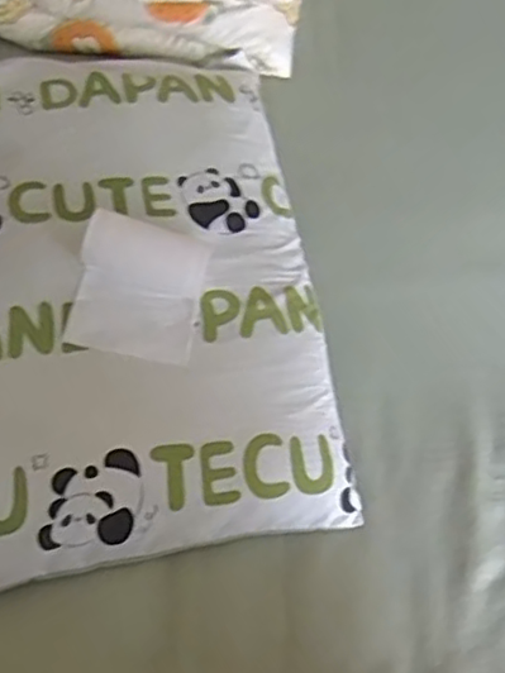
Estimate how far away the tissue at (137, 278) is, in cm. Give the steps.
Opposite edges: (152, 223), (124, 356)
Physical size: about 14.3 cm
Size in the image = sqrt((152 - 124)^2 + (356 - 223)^2) = 136 px
Focal length: about 760 px
Distance from the camera = focal length * physical size / size in the image = 760 * 14.3 / 136 = 79.9 cm
